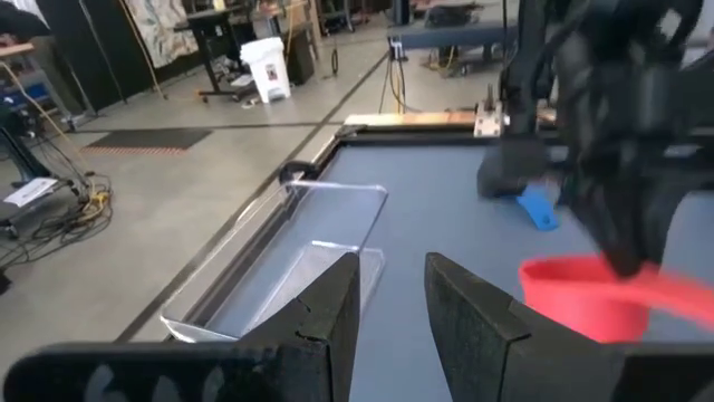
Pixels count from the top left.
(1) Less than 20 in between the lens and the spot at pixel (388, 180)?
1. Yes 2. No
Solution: 2.
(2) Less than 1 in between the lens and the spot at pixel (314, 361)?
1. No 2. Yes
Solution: 1.
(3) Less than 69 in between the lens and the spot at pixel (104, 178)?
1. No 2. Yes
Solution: 1.
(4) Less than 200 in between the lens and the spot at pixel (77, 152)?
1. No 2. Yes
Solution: 2.
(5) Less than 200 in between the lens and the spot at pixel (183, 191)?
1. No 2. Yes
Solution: 2.
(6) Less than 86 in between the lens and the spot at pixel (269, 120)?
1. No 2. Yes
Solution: 1.
